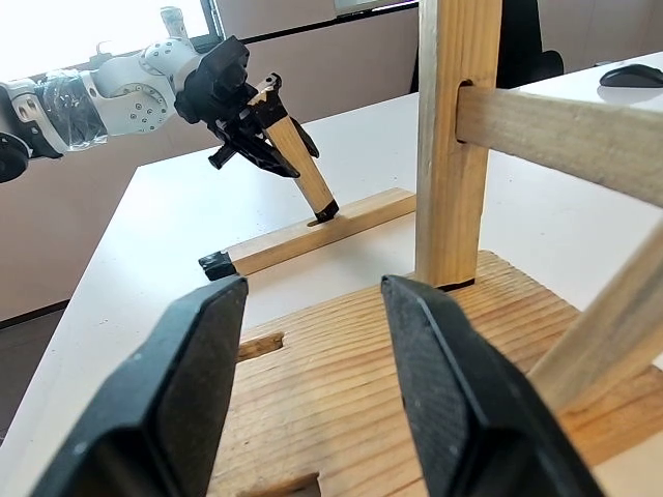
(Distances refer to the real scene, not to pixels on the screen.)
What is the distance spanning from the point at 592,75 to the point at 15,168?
981 millimetres

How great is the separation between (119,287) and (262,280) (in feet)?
0.537

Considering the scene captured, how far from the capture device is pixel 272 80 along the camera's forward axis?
28.8 centimetres

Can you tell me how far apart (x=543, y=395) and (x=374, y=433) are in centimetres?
7.3

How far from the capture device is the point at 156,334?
6.7 cm

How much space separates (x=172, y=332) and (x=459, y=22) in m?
0.179

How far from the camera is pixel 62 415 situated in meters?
0.217

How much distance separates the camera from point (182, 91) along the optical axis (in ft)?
1.004

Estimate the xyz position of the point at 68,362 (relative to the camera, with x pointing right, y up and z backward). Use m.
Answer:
(-0.211, -0.080, -0.258)

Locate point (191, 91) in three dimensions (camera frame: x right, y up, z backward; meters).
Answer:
(-0.127, 0.166, -0.299)

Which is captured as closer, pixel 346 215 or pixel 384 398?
pixel 384 398

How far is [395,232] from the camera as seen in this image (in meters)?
0.323

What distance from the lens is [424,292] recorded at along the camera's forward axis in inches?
3.24

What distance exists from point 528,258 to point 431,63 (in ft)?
0.575

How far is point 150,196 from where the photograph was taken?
563 mm

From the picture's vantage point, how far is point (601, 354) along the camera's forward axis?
10.4 centimetres

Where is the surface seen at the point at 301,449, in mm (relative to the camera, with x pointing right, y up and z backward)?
(-11, -84, -144)

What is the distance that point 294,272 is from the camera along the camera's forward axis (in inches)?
11.88

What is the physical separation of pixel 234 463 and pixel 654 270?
0.170 meters

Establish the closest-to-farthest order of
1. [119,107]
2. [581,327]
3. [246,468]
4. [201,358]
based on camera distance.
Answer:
[201,358], [581,327], [246,468], [119,107]

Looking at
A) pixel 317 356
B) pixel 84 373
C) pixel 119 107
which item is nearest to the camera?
pixel 317 356

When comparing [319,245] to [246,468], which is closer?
[246,468]

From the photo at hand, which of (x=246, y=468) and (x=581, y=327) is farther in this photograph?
(x=246, y=468)
